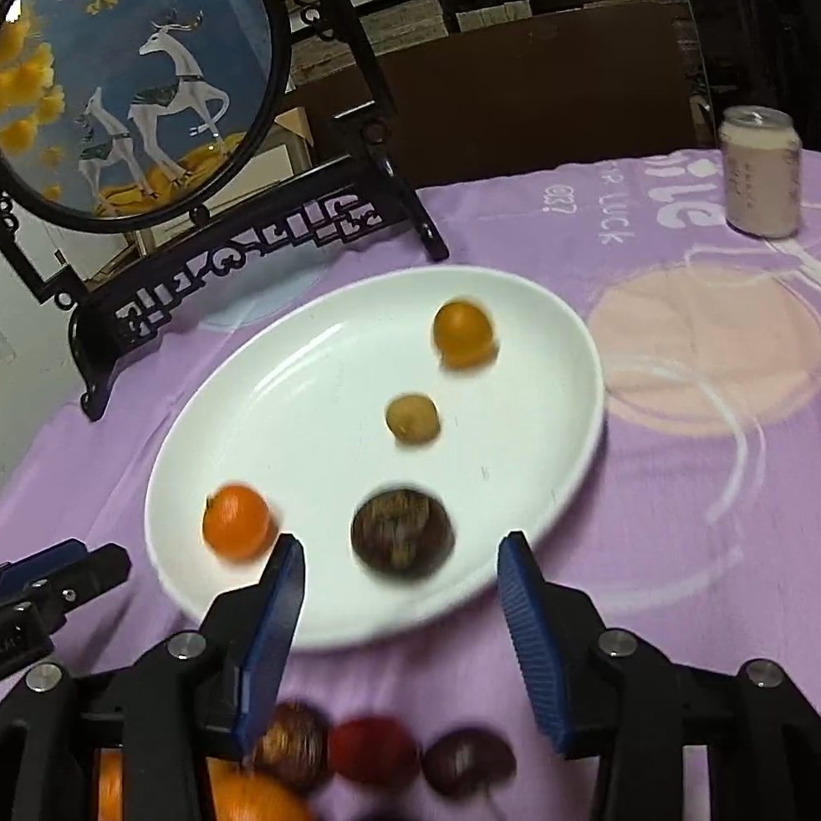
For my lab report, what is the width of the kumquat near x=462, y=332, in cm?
4 cm
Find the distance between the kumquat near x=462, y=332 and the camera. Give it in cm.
28 cm
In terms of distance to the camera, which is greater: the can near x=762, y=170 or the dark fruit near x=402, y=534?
the can
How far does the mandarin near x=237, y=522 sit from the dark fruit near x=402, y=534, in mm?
86 mm
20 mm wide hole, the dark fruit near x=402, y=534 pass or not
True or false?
false
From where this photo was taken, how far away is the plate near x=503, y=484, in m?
0.23 m
